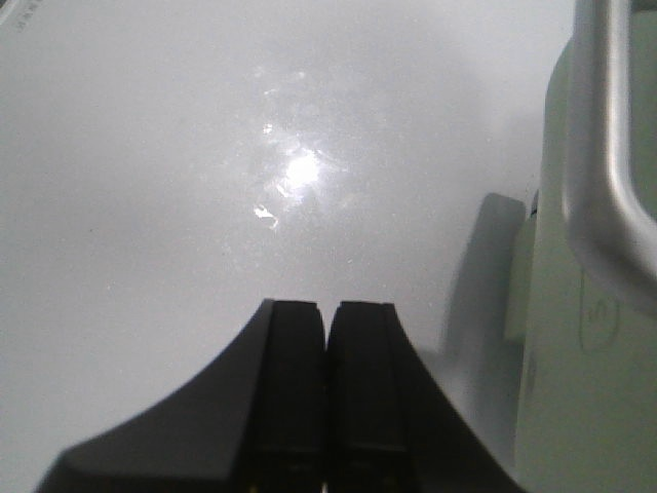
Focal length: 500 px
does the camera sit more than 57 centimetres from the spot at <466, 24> Nope
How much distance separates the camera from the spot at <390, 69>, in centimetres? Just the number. 41.8
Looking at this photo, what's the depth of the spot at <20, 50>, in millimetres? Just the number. 360
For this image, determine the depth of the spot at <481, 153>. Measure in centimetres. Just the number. 40.4
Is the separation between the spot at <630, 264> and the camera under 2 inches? Nope
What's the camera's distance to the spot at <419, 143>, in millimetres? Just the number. 396
